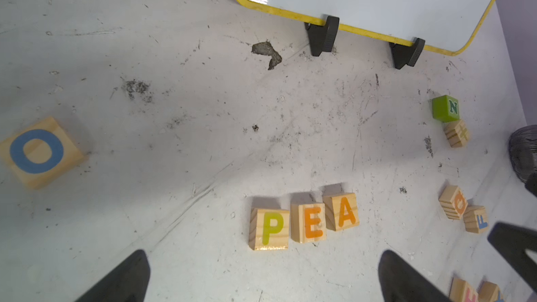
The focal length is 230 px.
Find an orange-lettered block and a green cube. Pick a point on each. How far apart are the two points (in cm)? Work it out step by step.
Orange-lettered block: pixel (307, 215), depth ~ 20.2 cm
Green cube: pixel (445, 105), depth ~ 32.0 cm
Difference across the image ~ 23.9 cm
Depth difference = 32.0 - 20.2 = 11.8 cm
Total distance = sqrt(difference across the image**2 + depth difference**2) = sqrt(23.9**2 + 11.8**2) = 26.7 cm
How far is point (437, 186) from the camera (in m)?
0.31
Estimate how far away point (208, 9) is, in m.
0.21
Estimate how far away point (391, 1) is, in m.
0.25
